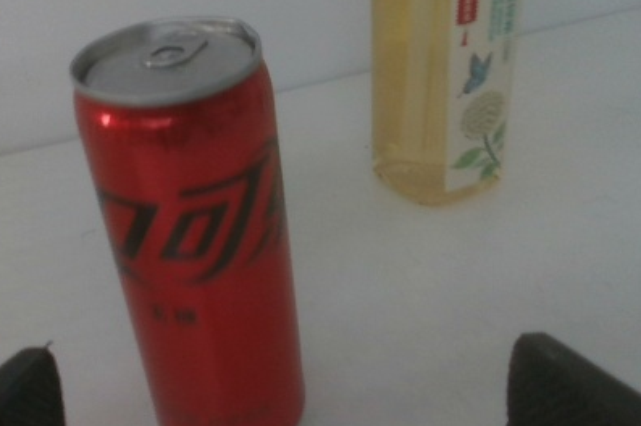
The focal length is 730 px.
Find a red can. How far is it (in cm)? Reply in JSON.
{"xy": [171, 79], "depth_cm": 18.2}
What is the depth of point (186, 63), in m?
0.188
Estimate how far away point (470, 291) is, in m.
0.330
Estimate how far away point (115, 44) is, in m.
0.207
